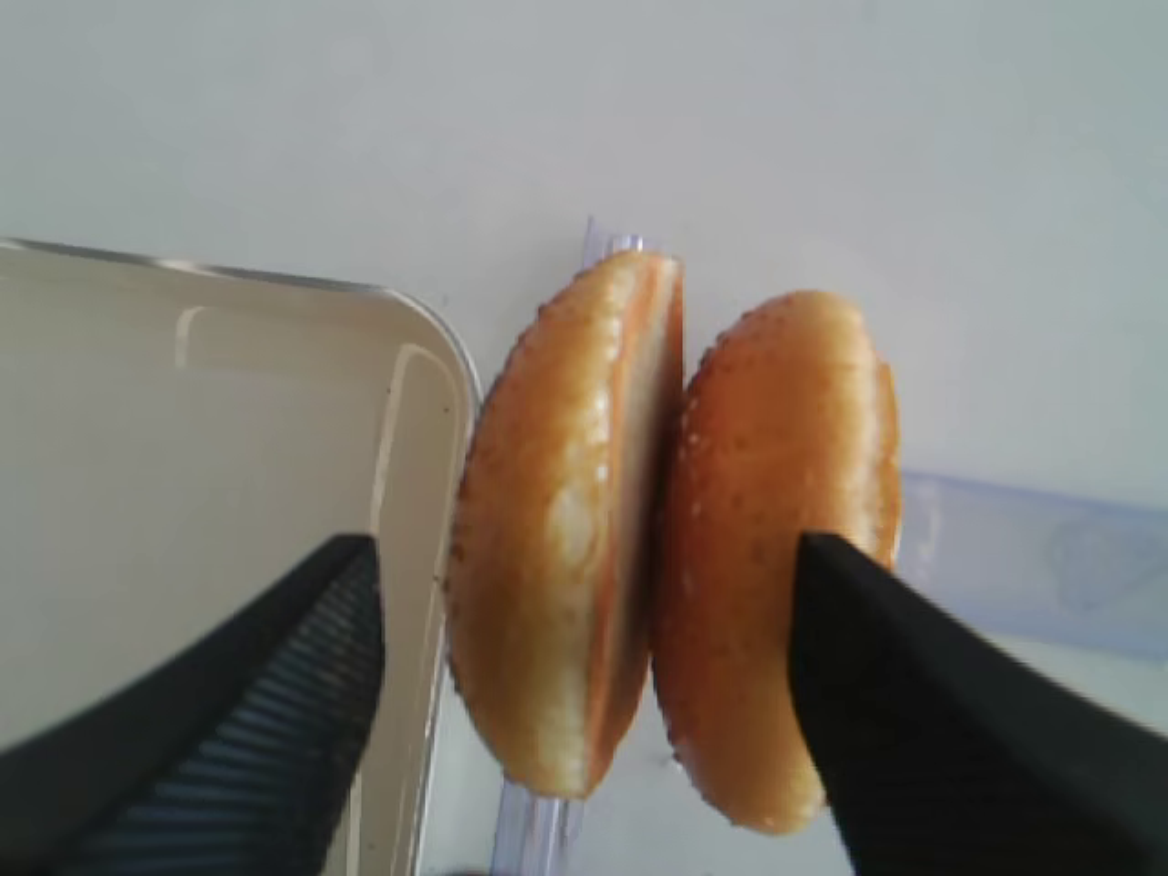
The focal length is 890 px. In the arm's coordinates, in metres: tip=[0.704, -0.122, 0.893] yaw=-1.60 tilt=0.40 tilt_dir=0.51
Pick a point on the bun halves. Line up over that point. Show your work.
Bun halves: pixel (676, 546)
Going straight down, the gripper lands at: (589, 588)
Offset right in the picture ≈ 0.010 m
Offset up in the picture ≈ 0.003 m
Picture right, in the arm's axes = (cos(yaw), sin(yaw)) = (cos(-1.60), sin(-1.60)) = (-0.029, -1.000)
Picture up, in the arm's axes = (-sin(yaw), cos(yaw)) = (1.000, -0.029)
Move = offset right · picture right + offset up · picture up = 0.010 · (-0.029, -1.000) + 0.003 · (1.000, -0.029) = (0.003, -0.010) m
New position = tip + move = (0.704, -0.122) + (0.003, -0.010) = (0.707, -0.132) m
Distance to move = √(0.003² + (-0.010)²) = 0.010 m
Already lined up (within 0.02 m)? 0.010 < 0.02, so yes
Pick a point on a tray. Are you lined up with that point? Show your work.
Tray: pixel (201, 477)
Going straight down, the gripper lands at: (589, 588)
Offset right in the picture ≈ -0.124 m
Offset up in the picture ≈ 0.003 m
Picture right, in the arm's axes = (cos(yaw), sin(yaw)) = (cos(-1.60), sin(-1.60)) = (-0.029, -1.000)
Picture up, in the arm's axes = (-sin(yaw), cos(yaw)) = (1.000, -0.029)
Move = offset right · picture right + offset up · picture up = -0.124 · (-0.029, -1.000) + 0.003 · (1.000, -0.029) = (0.007, 0.124) m
New position = tip + move = (0.704, -0.122) + (0.007, 0.124) = (0.711, 0.002) m
Distance to move = √(0.007² + 0.124²) = 0.124 m
Lined up (within 0.02 m)? 0.124 ≥ 0.02, so no
